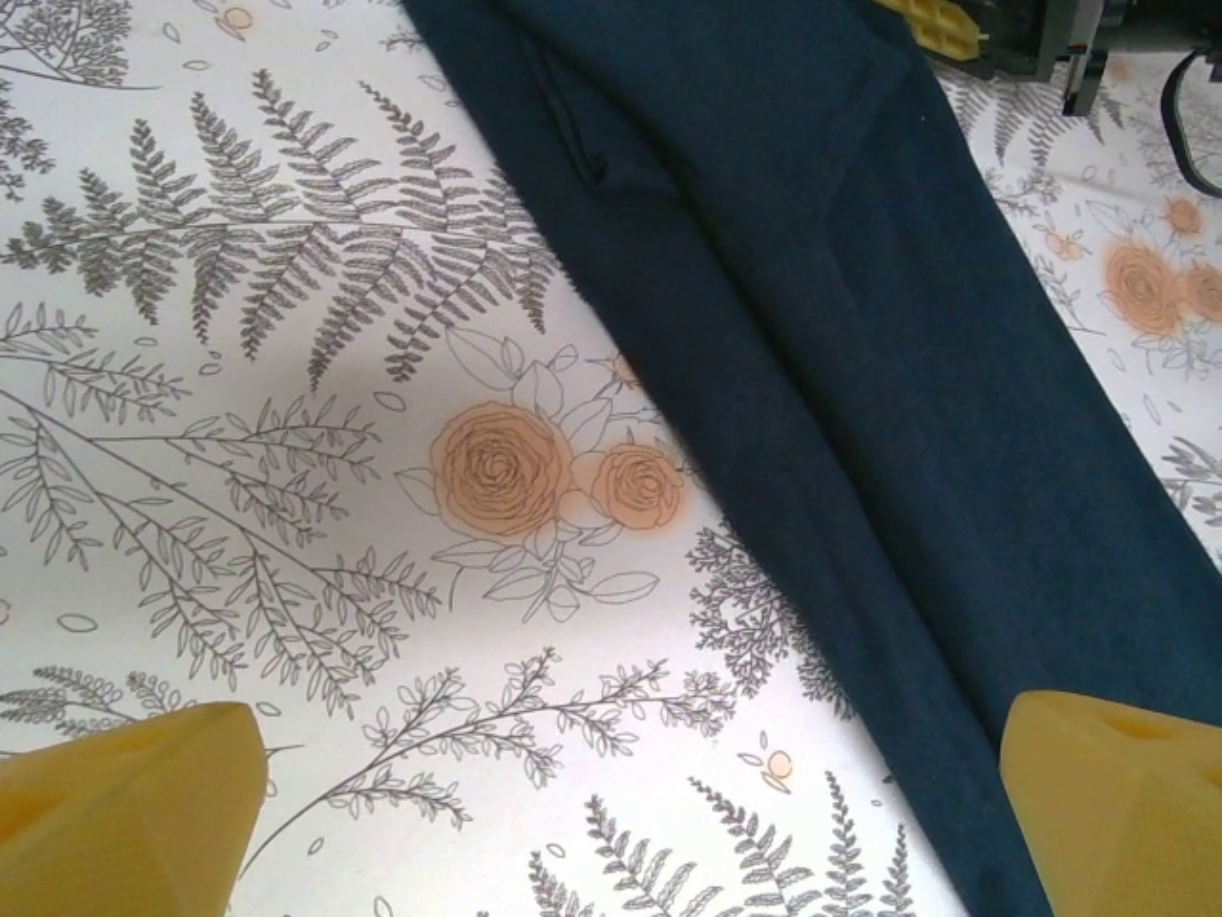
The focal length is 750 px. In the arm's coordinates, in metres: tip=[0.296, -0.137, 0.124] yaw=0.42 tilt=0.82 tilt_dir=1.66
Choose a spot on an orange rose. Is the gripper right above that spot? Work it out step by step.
Orange rose: at (503, 459)
Spot straight below the gripper: (493, 716)
Offset right in the image ≈ 0.000 m
Offset up in the image ≈ 0.070 m
Image right, in the arm's axes = (cos(yaw), sin(yaw)) = (cos(0.42), sin(0.42)) = (0.913, 0.408)
Image up, in the arm's axes = (-sin(yaw), cos(yaw)) = (-0.408, 0.913)
Move = offset right × image right + offset up × image up = 0.000 × (0.913, 0.408) + 0.070 × (-0.408, 0.913) = (-0.029, 0.064) m
Goal = tip + move = (0.296, -0.137) + (-0.029, 0.064) = (0.267, -0.073) m
Distance to move = √((-0.029)² + 0.064²) = 0.070 m
Lined up (within 0.02 m)? 0.070 ≥ 0.02, so no
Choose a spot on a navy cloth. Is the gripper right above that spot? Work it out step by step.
Navy cloth: at (749, 176)
Spot straight below the gripper: (493, 716)
Offset right in the image ≈ 0.071 m
Offset up in the image ≈ 0.164 m
Image right, in the arm's axes = (cos(yaw), sin(yaw)) = (cos(0.42), sin(0.42)) = (0.913, 0.408)
Image up, in the arm's axes = (-sin(yaw), cos(yaw)) = (-0.408, 0.913)
Move = offset right × image right + offset up × image up = 0.071 × (0.913, 0.408) + 0.164 × (-0.408, 0.913) = (-0.002, 0.179) m
Goal = tip + move = (0.296, -0.137) + (-0.002, 0.179) = (0.294, 0.042) m
Distance to move = √((-0.002)² + 0.179²) = 0.179 m
Lined up (within 0.02 m)? 0.179 ≥ 0.02, so no
